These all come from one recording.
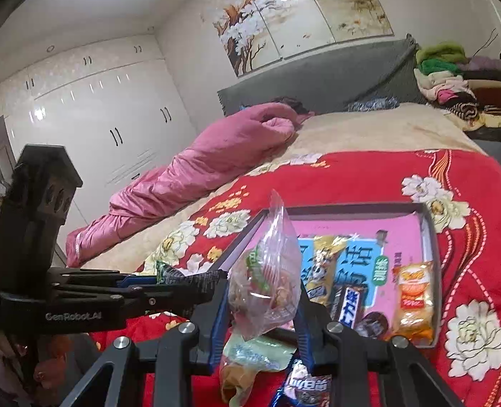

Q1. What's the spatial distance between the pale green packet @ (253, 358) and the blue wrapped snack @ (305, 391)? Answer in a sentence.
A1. The blue wrapped snack @ (305, 391) lies at a distance from the pale green packet @ (253, 358) of about 74 mm.

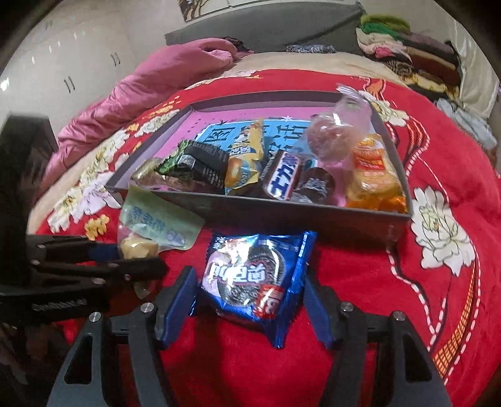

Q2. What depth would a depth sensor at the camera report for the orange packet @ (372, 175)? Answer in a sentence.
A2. Along the camera's viewing axis, the orange packet @ (372, 175) is 106 mm out.

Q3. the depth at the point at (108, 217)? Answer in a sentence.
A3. The range from the camera to the point at (108, 217) is 185 mm.

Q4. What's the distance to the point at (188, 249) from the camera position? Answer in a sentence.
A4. The point at (188, 249) has a depth from the camera of 149 mm.

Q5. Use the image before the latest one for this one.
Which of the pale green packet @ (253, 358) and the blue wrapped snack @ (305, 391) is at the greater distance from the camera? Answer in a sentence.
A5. Of the pale green packet @ (253, 358) and the blue wrapped snack @ (305, 391), the more remote from the camera is the pale green packet.

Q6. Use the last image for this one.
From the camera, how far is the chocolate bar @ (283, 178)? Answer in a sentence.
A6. Looking through the camera, the chocolate bar @ (283, 178) is about 136 mm away.

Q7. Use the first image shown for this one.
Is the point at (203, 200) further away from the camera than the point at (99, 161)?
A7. No.

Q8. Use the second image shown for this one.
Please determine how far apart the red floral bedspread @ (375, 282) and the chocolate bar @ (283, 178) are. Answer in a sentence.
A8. The red floral bedspread @ (375, 282) and the chocolate bar @ (283, 178) are 97 mm apart.

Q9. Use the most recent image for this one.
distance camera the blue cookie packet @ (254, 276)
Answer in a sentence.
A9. The estimated depth of the blue cookie packet @ (254, 276) from the camera is 104 mm.

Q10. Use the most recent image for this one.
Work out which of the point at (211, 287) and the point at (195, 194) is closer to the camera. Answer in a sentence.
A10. Of the point at (211, 287) and the point at (195, 194), the one in front from the camera's view is the point at (211, 287).

